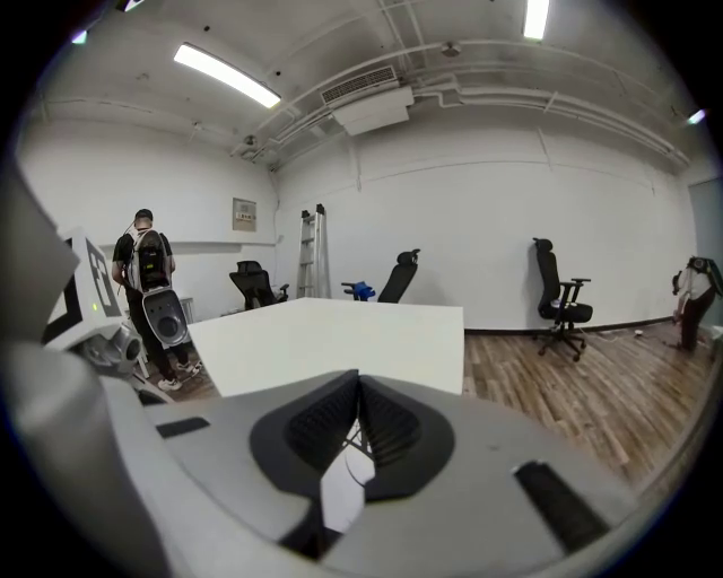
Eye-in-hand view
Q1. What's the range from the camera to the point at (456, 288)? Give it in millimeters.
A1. 1962 mm

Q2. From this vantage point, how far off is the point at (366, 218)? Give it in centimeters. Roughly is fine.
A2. 236 cm

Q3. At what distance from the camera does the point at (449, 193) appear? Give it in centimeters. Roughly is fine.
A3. 184 cm

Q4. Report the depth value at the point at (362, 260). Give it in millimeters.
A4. 2480 mm

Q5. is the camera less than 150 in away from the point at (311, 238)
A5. yes

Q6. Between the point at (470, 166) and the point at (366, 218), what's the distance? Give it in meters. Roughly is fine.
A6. 1.58 m

